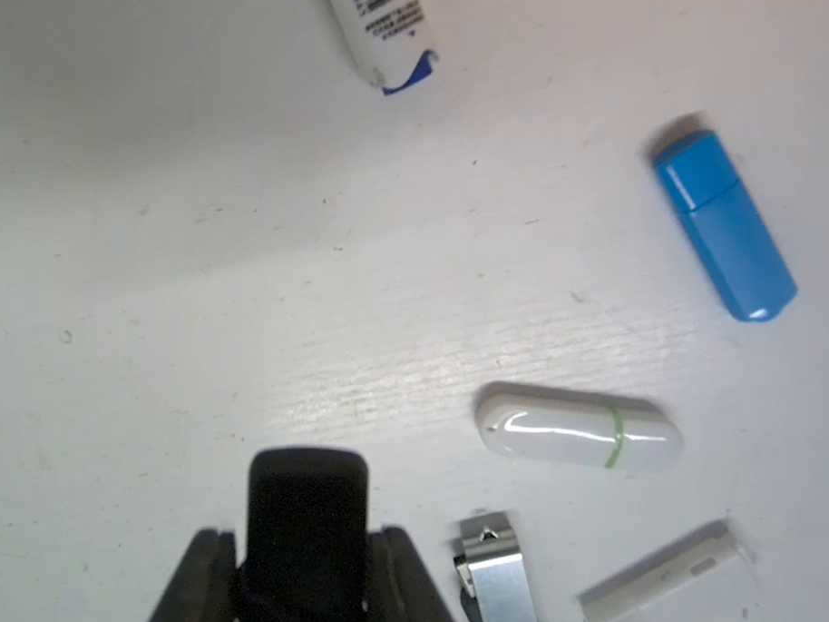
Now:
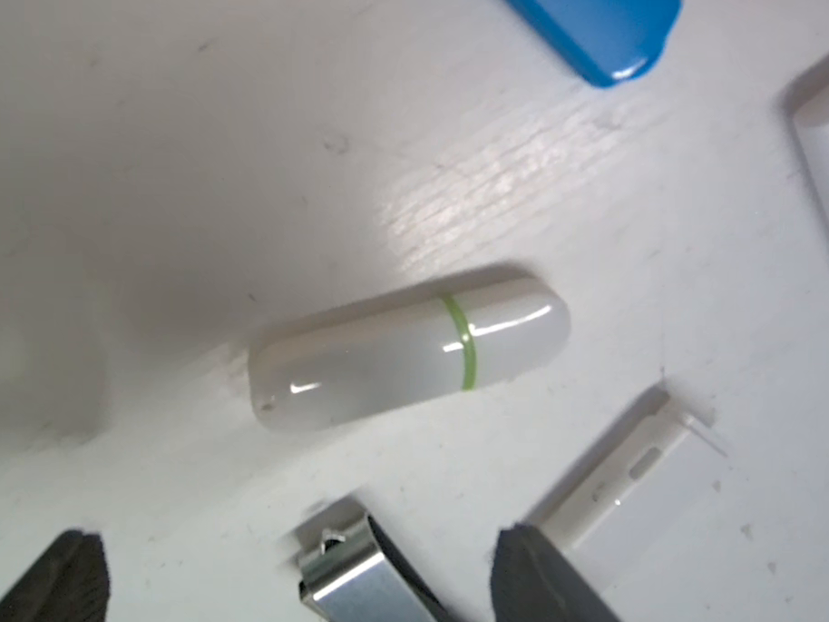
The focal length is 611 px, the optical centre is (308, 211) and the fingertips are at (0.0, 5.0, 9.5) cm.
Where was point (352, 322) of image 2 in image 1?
[554, 400]
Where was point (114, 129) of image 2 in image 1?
[467, 246]
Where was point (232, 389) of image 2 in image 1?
[469, 411]
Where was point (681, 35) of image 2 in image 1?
[792, 308]
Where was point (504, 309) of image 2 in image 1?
[644, 427]
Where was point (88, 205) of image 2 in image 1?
[437, 279]
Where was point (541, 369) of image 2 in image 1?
[652, 475]
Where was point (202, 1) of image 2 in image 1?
[537, 200]
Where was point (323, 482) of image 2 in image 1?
[491, 496]
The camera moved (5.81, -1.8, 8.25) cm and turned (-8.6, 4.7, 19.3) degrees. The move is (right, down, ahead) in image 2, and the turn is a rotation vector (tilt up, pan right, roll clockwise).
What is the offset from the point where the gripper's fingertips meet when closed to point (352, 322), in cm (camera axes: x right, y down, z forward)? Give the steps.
Match in image 1: (554, 400)
Lens distortion: small
With the camera's turn undone = (554, 400) rotated by (8.6, -4.7, -19.3) degrees = (524, 223)
Parallax in x = 524 − 352 = 172 px
Pixels from centre = 524 − 308 = 216 px
Depth = (focal length × move right − pixels from centre × move ahead) / parallax = (611 × 5.81 − 216 × 8.25) / 172 = (3549.91 − 1782) / 172 = 1767.91 / 172 = 10.3 cm
Right of the camera ≈ 0.8 cm
Down from the camera ≈ 1.7 cm
From the fingertips = (right, down, depth) − fingertips = (0.8, 1.7, 10.3) − (0.0, 5.0, 9.5) = (0.8, -3.3, 0.8) cm
Between the fingers? no
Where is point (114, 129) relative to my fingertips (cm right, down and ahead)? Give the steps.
Match in image 1: (467, 246)
Lens distortion: small
With the camera's turn undone = (467, 246) rotated by (8.6, -4.7, -19.3) degrees = (404, 110)
Parallax in x = 404 − 114 = 290 px
Pixels from centre = 404 − 308 = 96 px
Depth = (focal length × move right − pixels from centre × move ahead) / parallax = (611 × 5.81 − 96 × 8.25) / 290 = (3549.91 − 792) / 290 = 2757.91 / 290 = 9.5 cm
Right of the camera = (x − centre x) × depth / focal length = (114 − 308) × 9.5 / 611 = -3.0 cm
Down from the camera = (y − centre y) × depth / focal length = (129 − 211) × 9.5 / 611 = -1.3 cm
From the fingertips = (right, down, depth) − fingertips = (-3.0, -1.3, 9.5) − (0.0, 5.0, 9.5) = (-3.0, -6.3, 0.0) cm
Between the fingers? no
